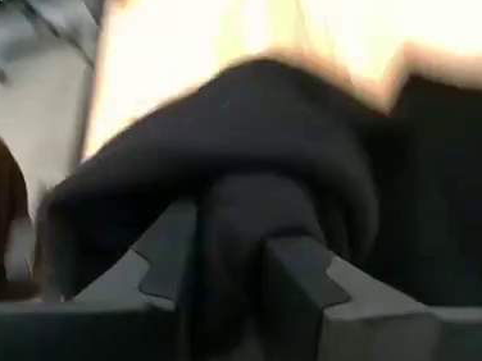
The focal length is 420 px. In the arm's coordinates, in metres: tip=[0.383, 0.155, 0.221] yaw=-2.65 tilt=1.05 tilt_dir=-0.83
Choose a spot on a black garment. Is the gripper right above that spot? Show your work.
Black garment: at (241, 210)
Going straight down, the gripper lands at: (220, 216)
Error right in the picture ≈ 0.009 m
Error up in the picture ≈ -0.007 m
Picture right, in the arm's axes = (cos(yaw), sin(yaw)) = (cos(-2.65), sin(-2.65)) = (-0.882, -0.472)
Picture up, in the arm's axes = (-sin(yaw), cos(yaw)) = (0.472, -0.882)
Move = error right · picture right + error up · picture up = 0.009 · (-0.882, -0.472) + (-0.007) · (0.472, -0.882) = (-0.011, 0.002) m
Target = tip + move = (0.383, 0.155) + (-0.011, 0.002) = (0.372, 0.157) m
Length of the move = √((-0.011)² + 0.002²) = 0.011 m
Lined up (within 0.02 m)? 0.011 < 0.02, so yes
